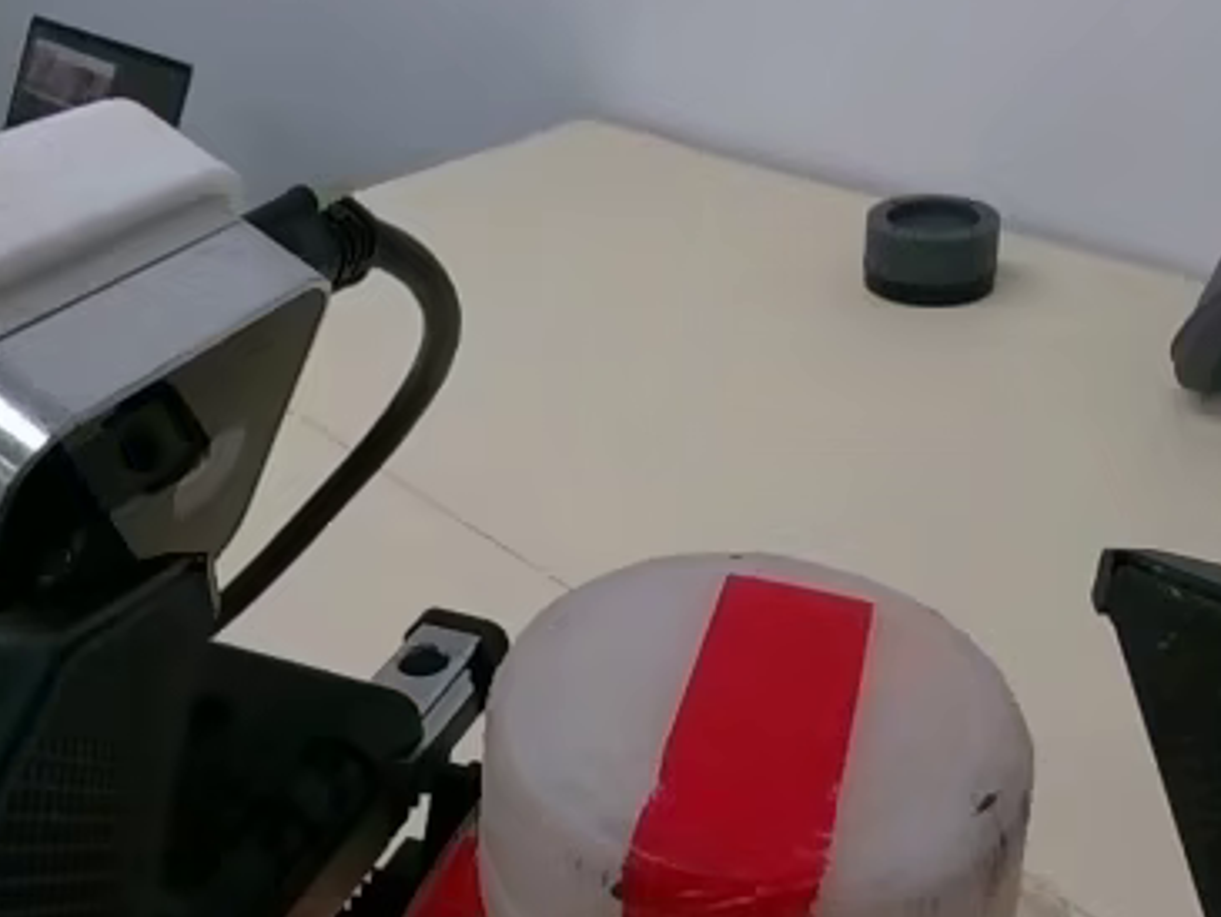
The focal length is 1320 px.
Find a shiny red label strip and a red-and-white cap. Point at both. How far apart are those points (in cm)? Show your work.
Shiny red label strip: at (730, 838), depth ≈ 7.8 cm
Red-and-white cap: at (761, 768), depth ≈ 8.2 cm
Gap across the image ≈ 0.4 cm
Depth gap = 8.2 − 7.8 = 0.4 cm
Total distance = √(gap across the image² + depth gap²) = √(0.4² + 0.4²) = 0.6 cm
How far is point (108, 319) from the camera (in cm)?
10.7
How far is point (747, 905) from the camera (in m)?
0.077
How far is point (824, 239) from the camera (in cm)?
68.8
